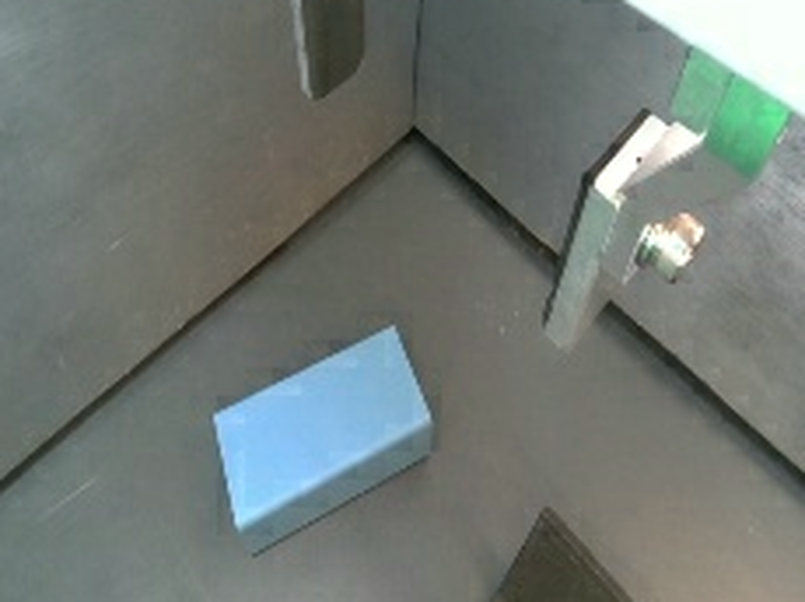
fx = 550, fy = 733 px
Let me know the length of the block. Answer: It's about 9.9 cm long.
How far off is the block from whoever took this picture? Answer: Around 27.0 cm.
